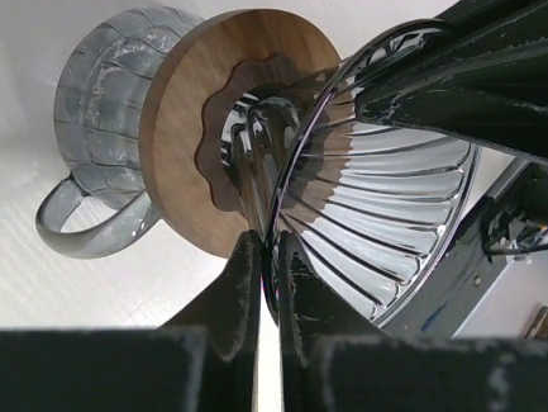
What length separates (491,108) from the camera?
0.162 m

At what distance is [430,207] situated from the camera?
202 millimetres

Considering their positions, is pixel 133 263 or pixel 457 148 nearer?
pixel 457 148

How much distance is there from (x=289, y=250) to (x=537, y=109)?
95 mm

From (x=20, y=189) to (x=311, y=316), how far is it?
8.16 inches

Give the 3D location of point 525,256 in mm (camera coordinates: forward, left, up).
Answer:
(671, -343, -69)

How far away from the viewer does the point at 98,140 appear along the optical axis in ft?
0.736

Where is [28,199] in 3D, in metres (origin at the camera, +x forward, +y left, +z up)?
(0.247, 0.123, 0.003)

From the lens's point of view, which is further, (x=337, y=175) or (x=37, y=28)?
(x=37, y=28)

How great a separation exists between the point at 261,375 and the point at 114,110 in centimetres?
16.2

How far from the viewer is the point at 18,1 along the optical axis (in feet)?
0.716

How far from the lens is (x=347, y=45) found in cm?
35.4

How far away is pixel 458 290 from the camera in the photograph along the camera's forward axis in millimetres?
569

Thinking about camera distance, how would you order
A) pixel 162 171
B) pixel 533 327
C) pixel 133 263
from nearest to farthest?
pixel 162 171 < pixel 133 263 < pixel 533 327

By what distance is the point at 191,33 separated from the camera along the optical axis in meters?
0.176

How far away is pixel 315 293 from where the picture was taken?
97mm

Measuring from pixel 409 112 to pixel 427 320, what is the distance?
0.417 metres

